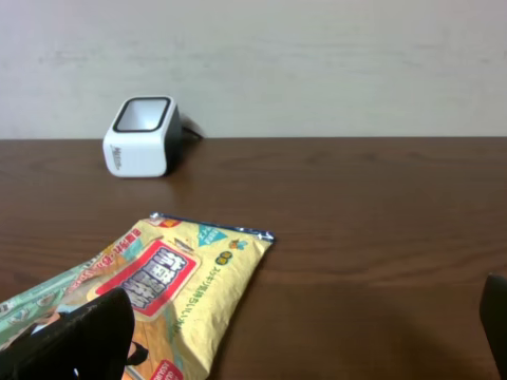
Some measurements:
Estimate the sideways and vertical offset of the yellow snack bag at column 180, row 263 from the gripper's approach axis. 0.102 m left; 0.108 m down
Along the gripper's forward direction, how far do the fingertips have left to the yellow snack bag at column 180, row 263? 0.166 m
